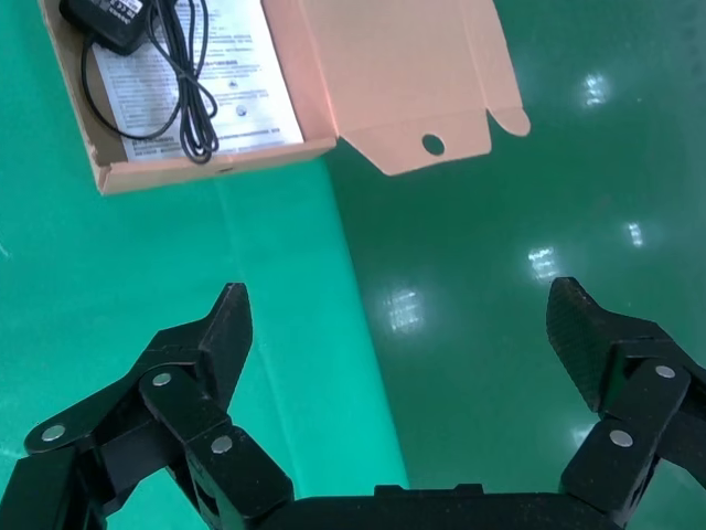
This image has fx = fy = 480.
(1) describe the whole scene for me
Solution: Two black gripper fingers come in from the bottom corners, open with nothing between them. Below is a lighter green mat-like area on the left and a darker, shiny green surface with light reflections on the right. At the top left, an open cardboard box holds a printed paper, a black power adapter and a bundled black cable.
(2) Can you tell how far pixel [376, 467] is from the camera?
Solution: around 44.4cm
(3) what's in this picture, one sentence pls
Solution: A black two-finger gripper is open over a green surface, with an open cardboard box holding a black adapter, its cable and a printed sheet at the top left.
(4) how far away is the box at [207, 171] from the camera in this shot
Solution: around 37.9cm
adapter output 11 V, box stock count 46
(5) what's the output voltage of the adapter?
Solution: 11 V
